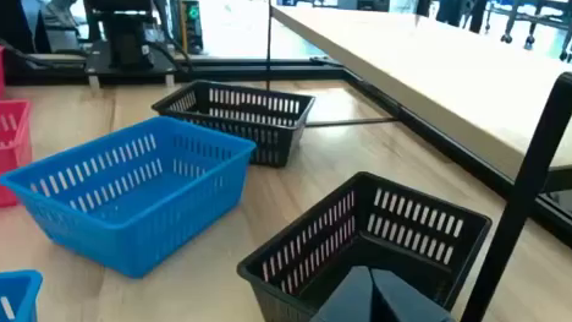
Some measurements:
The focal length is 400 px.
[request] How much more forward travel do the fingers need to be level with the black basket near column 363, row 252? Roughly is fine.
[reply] 20 cm
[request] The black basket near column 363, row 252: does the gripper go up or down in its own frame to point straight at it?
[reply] down
